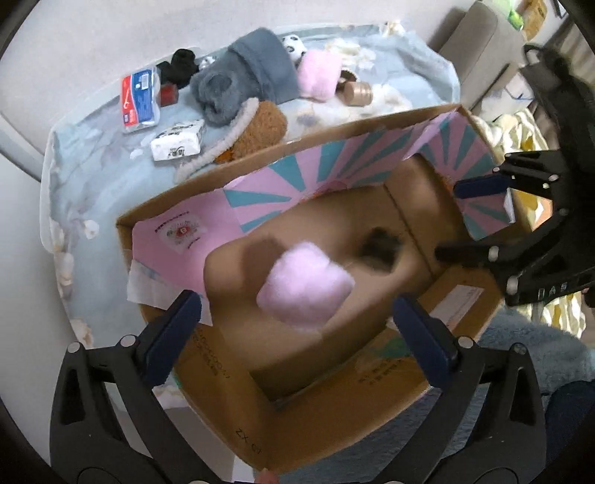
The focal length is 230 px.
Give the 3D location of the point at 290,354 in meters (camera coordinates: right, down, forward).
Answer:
(-0.005, 0.109, 0.203)

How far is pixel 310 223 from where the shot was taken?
0.23 metres

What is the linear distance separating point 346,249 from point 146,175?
233mm

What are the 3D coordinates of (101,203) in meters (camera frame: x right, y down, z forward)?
(-0.228, -0.044, 0.195)

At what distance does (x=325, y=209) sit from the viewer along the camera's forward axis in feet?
0.77

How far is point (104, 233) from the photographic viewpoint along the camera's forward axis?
191mm

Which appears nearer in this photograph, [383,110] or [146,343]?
[146,343]

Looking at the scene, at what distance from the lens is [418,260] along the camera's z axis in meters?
0.24

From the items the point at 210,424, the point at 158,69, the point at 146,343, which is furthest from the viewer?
the point at 158,69

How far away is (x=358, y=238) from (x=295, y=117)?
0.16 metres

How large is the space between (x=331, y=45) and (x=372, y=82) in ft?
0.36

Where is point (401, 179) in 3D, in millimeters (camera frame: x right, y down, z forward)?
(132, -78, 261)

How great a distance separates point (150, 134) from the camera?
0.705 ft

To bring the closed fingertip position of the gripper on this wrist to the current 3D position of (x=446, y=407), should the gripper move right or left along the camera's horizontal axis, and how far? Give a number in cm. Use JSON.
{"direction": "right", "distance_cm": 4.0}

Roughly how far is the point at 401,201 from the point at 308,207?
0.380ft

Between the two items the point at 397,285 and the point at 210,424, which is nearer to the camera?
the point at 210,424

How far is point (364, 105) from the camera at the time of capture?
268 millimetres

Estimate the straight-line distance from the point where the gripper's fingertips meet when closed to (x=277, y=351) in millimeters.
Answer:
101

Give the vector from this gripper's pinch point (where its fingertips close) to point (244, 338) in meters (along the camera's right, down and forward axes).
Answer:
(-0.049, 0.057, 0.069)

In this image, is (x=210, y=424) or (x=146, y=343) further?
(x=210, y=424)

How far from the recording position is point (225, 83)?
197mm

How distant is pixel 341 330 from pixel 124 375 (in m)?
0.20

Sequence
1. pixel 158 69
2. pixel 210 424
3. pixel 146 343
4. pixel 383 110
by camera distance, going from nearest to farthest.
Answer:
pixel 146 343
pixel 210 424
pixel 158 69
pixel 383 110

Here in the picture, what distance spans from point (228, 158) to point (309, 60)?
0.18 meters

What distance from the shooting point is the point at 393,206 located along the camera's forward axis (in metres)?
0.25

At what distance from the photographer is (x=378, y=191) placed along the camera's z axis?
25.1cm

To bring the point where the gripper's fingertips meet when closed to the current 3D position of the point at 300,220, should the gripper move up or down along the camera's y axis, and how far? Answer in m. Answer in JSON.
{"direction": "up", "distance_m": 0.056}
